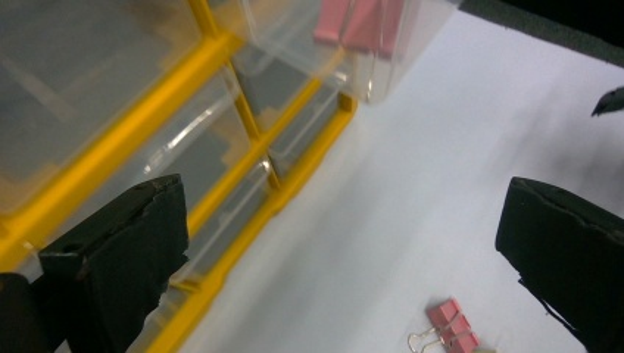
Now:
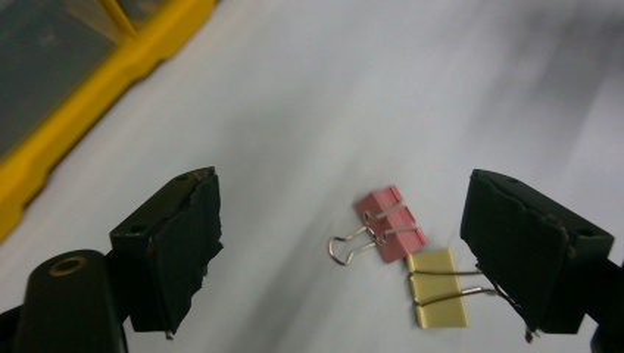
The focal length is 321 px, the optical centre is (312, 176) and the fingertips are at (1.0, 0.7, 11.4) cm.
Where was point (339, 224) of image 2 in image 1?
[415, 323]
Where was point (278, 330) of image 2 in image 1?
out of view
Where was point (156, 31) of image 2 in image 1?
[292, 183]
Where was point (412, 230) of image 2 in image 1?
[469, 333]
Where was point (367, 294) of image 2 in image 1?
out of view
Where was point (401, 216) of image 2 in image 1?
[460, 322]
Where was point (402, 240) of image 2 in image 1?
[462, 344]
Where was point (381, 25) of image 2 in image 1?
[443, 169]
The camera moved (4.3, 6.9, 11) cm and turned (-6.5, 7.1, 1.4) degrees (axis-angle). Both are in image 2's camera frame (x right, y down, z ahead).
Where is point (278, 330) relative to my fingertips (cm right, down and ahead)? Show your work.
Same point in image 1: out of view, so can't triangulate
Estimated depth ≈ 18.1 cm
Right of the camera = (x - centre x) × depth / focal length = (278 - 312) × 18.1 / 321 = -1.9 cm
Down from the camera = (y - centre y) × depth / focal length = (330 - 176) × 18.1 / 321 = 8.7 cm
From the fingertips = (right, down, depth) - fingertips = (-1.9, 8.7, 18.1) - (1.0, 0.7, 11.4) = (-2.9, 8.0, 6.7) cm
Between the fingers? no
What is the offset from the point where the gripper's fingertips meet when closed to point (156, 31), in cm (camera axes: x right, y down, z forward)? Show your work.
Same point in image 1: (292, 183)
Lens distortion: small
With the camera's turn undone = (292, 183) rotated by (6.5, -7.1, -1.4) degrees = (251, 147)
Shift in y = 147 - 31 = 116 px
Pixels from centre = 147 - 176 = -29 px
Depth = (focal length × move down - pixels from centre × move ahead) / shift = (321 × 6.9 - (-29) × 11) / 116 = (2214.9 - (-319)) / 116 = 2533.9 / 116 = 21.8 cm
Right of the camera ≈ -10.7 cm
Down from the camera ≈ -10.0 cm
From the fingertips = (right, down, depth) - fingertips = (-10.7, -10.0, 21.8) - (1.0, 0.7, 11.4) = (-11.7, -10.7, 10.4) cm
Between the fingers? no
